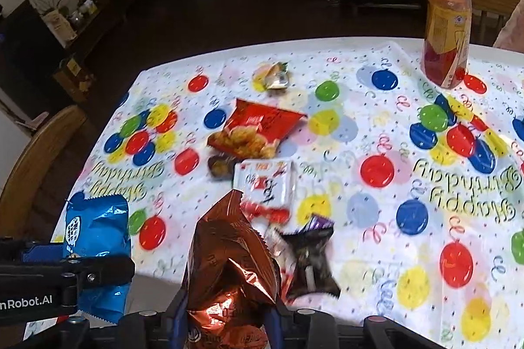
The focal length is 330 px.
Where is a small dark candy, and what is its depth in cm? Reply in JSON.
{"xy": [221, 166], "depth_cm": 41.1}
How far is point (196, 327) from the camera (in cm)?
12.0
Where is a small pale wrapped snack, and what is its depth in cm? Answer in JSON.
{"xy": [273, 76], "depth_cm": 45.8}
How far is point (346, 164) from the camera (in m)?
0.385
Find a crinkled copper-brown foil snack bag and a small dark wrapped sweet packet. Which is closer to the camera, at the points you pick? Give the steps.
Crinkled copper-brown foil snack bag: pixel (229, 273), depth ≈ 12.5 cm
Small dark wrapped sweet packet: pixel (306, 260), depth ≈ 31.8 cm
Depths: 12.5 < 31.8
Closer: crinkled copper-brown foil snack bag
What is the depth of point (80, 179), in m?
0.538
